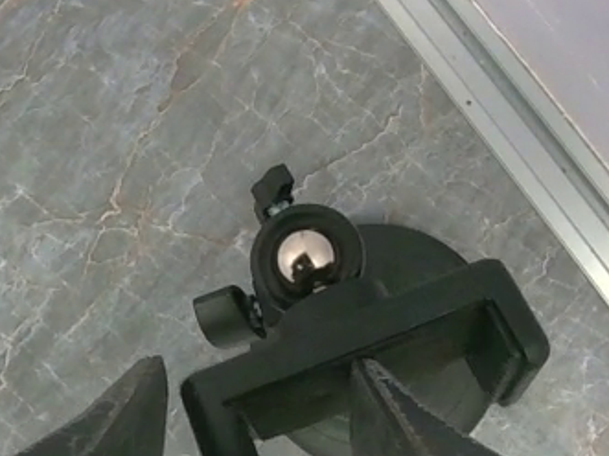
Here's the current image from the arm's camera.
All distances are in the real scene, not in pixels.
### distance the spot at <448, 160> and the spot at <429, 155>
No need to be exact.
9 mm

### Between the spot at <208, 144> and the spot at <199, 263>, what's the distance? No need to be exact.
60 mm

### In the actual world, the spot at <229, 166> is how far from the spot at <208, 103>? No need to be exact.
34 mm

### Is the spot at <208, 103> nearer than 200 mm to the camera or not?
No

